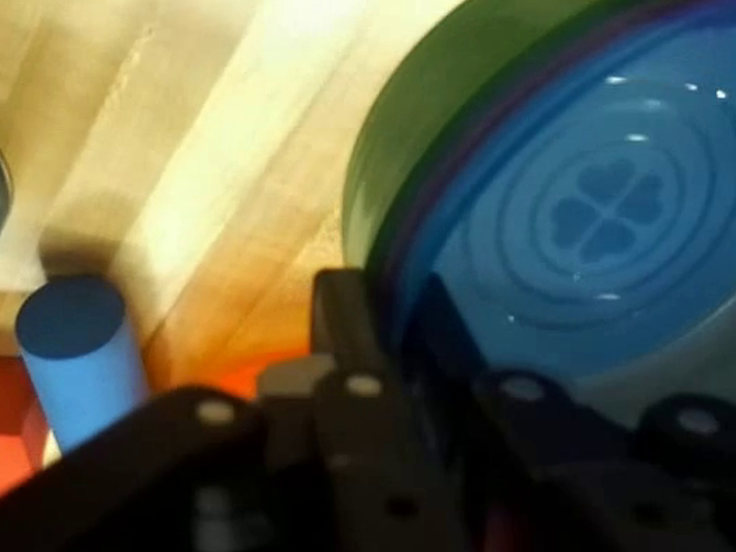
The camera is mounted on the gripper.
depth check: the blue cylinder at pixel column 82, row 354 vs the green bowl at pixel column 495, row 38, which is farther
The blue cylinder is farther.

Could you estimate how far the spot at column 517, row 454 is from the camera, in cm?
About 11.8 cm from the camera.

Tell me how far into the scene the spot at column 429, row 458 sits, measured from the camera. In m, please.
Depth: 0.109 m.

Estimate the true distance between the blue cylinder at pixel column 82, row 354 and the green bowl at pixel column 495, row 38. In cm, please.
That's roughly 20.3 cm.

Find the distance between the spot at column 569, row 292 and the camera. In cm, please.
The depth is 22.7 cm.

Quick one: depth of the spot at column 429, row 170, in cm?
About 15.3 cm.

